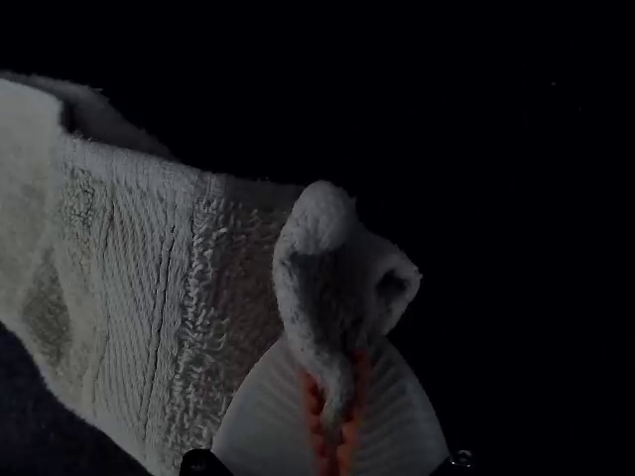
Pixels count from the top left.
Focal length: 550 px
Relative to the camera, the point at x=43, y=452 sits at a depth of 7.6 inches.
